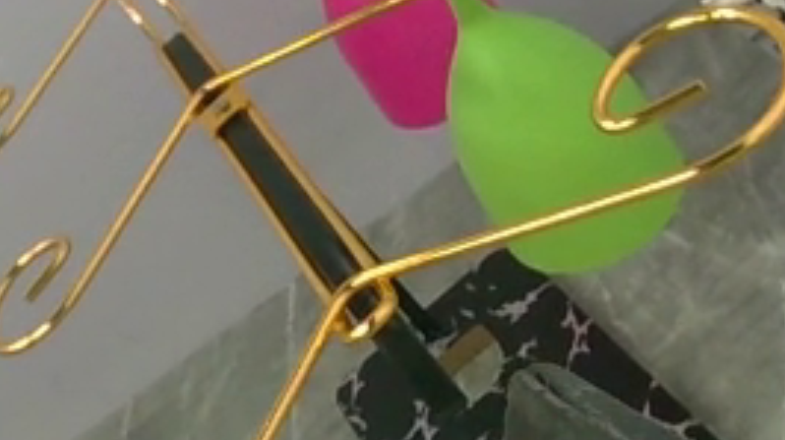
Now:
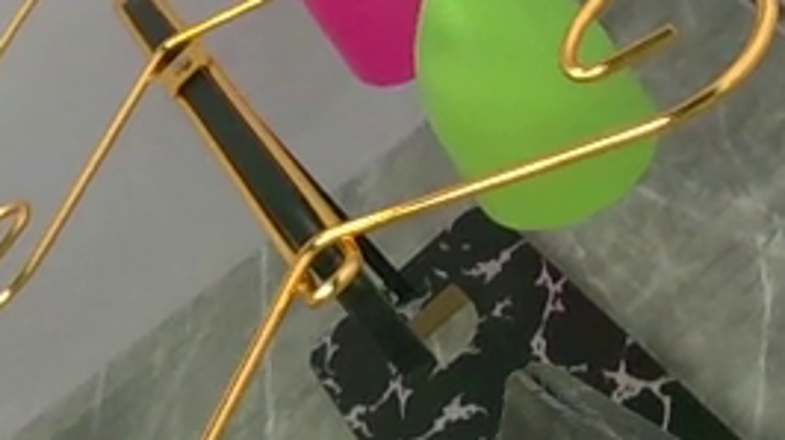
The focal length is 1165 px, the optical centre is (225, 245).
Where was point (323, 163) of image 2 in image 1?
[353, 203]
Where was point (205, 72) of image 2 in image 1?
[243, 114]
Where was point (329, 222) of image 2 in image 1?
[364, 264]
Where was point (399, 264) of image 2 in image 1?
[426, 303]
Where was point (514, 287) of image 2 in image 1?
[540, 328]
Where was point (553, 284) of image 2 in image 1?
[578, 326]
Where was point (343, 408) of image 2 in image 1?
out of view
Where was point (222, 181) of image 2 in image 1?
[252, 218]
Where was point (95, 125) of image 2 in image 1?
[129, 161]
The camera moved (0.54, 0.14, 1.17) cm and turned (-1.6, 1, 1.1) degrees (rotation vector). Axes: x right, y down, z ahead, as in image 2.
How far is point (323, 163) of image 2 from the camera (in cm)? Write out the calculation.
Match in image 1: (353, 203)
Lens distortion: small
Without the rotation = (353, 203) rotated by (1.6, -1, -1.1) degrees = (331, 168)
Parallax in x = 331 - 323 = 8 px, too small to triangulate
Depth by eye ≈ 77.9 cm
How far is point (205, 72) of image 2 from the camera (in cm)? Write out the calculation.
Match in image 1: (243, 114)
Lens distortion: small
Without the rotation = (243, 114) rotated by (1.6, -1, -1.1) degrees = (220, 81)
Parallax in x = 220 - 205 = 15 px
Pixels from centre = 220 - 225 = -5 px
Depth = (focal length · move right - pixels from centre · move ahead) / parallax = (1165 · 0.54 - (-5) · 1.17) / 15 = (629.1 - (-5.85)) / 15 = 634.95 / 15 = 42.3 cm
